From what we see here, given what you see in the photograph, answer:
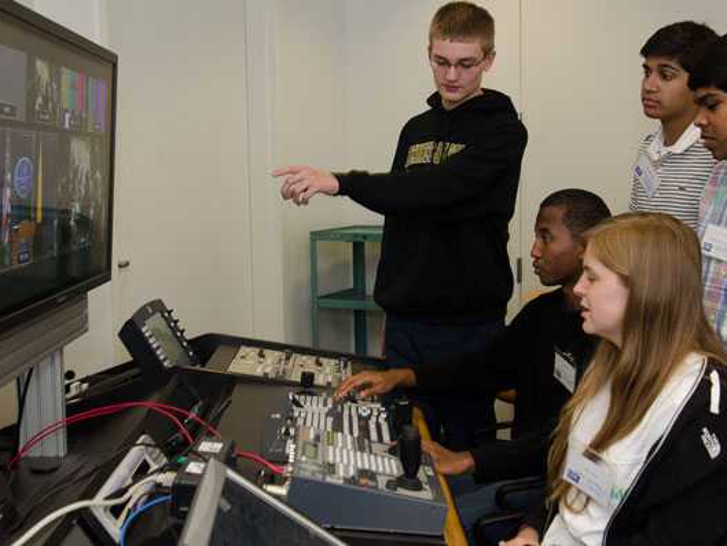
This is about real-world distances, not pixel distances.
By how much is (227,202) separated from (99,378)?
151 centimetres

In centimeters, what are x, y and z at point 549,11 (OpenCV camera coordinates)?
(83, -116, 334)

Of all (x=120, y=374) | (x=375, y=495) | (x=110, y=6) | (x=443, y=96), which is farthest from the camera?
(x=110, y=6)

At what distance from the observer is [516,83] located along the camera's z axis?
3426 millimetres

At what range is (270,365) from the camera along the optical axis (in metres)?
1.66

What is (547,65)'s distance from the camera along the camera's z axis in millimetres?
3372

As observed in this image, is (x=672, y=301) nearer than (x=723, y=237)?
Yes

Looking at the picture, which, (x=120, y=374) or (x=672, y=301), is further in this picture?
(x=120, y=374)

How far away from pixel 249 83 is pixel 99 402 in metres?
1.99

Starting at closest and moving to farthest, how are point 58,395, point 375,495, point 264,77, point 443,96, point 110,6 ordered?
point 375,495 → point 58,395 → point 443,96 → point 110,6 → point 264,77

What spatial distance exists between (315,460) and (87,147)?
2.14 feet

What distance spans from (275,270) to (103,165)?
1832mm

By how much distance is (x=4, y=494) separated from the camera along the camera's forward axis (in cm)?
101

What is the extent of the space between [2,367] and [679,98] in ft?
6.09

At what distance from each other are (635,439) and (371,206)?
0.77 meters

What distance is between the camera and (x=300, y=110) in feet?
10.9

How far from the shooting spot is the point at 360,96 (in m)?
3.71

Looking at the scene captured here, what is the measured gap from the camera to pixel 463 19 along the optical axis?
6.09 feet

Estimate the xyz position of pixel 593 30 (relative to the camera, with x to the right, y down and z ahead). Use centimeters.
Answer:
(101, -106, 329)

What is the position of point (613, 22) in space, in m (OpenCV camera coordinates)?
(1.09, -1.09, 3.26)

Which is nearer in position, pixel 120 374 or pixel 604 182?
pixel 120 374

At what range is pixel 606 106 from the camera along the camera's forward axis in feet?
10.9

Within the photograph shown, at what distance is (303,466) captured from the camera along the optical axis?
1.05 metres
